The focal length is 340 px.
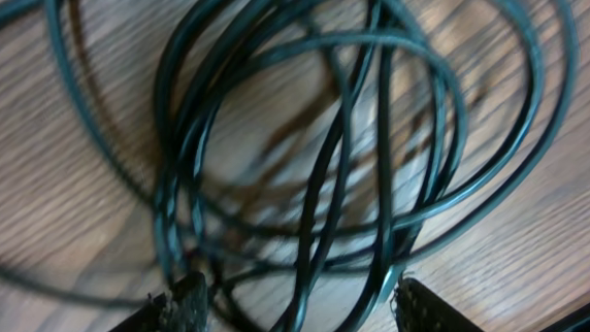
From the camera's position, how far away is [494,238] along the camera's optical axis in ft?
0.52

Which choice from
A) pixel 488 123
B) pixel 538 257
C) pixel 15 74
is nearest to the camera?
pixel 15 74

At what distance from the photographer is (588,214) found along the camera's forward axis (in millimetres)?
162

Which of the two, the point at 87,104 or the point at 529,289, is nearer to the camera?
the point at 87,104

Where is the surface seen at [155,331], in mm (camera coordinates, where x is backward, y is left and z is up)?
(-64, 27, -32)

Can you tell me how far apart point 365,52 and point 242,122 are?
1.97 inches

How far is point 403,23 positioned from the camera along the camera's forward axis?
0.376 feet

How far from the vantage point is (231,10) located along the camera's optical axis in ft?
0.35

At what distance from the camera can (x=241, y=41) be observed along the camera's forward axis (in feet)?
0.36

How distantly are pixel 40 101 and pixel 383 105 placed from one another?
0.12 metres

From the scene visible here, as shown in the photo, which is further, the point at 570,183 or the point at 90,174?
the point at 570,183

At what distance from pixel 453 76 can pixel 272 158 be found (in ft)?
0.25

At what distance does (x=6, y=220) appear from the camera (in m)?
0.12

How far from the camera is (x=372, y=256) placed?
5.87 inches

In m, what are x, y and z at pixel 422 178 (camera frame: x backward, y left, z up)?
(-0.141, -0.055, -0.006)

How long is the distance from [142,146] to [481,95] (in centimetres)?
13.0

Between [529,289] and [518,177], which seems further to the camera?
[529,289]

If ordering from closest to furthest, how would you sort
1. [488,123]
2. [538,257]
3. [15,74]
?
[15,74], [488,123], [538,257]

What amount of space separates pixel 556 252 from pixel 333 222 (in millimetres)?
128

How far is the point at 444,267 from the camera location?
0.16 meters

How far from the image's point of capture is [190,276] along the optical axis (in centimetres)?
8.8

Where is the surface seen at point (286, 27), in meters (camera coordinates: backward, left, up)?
(-0.112, 0.003, 0.046)

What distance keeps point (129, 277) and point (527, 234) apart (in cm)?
18.8
